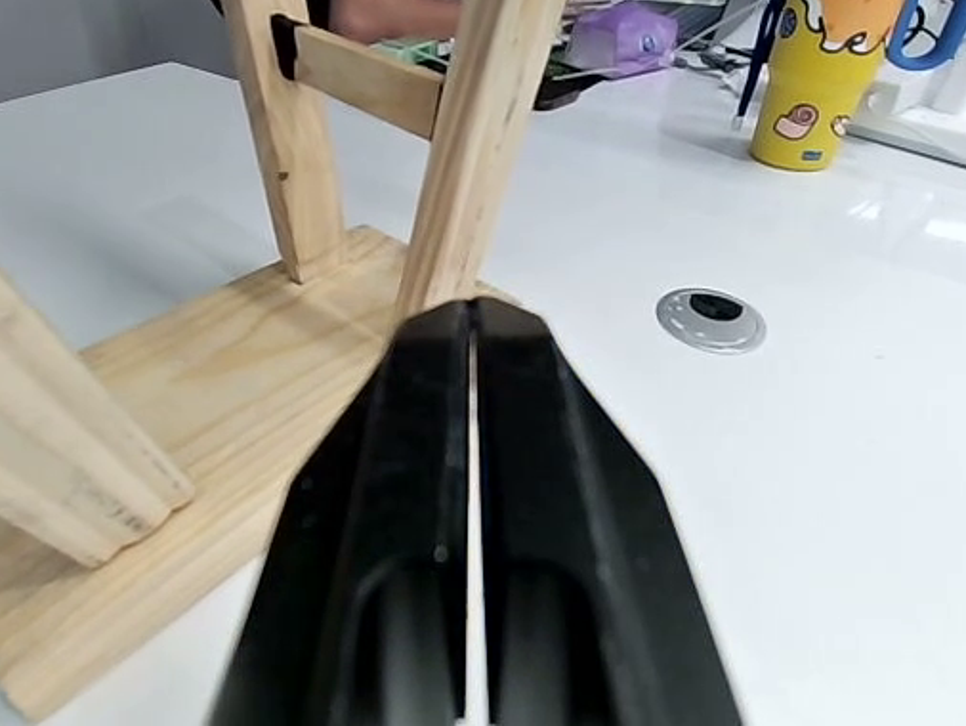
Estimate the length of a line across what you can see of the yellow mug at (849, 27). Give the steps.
Actual size ≈ 13.5 cm
Opposite edges: (784, 9), (951, 57)
Size in the image = √((951 - 784)² + (57 - 9)²) = 174 px
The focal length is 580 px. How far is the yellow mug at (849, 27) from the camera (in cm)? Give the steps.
Depth = focal length × actual size / size in the image = 580 × 13.5 / 174 = 45.0 cm
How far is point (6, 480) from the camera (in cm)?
14.0
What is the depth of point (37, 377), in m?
0.13
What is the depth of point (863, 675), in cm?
18.2
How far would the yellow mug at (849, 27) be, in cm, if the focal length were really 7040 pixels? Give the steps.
Depth = focal length × actual size / size in the image = 7040 × 13.5 / 174 = 546.2 cm
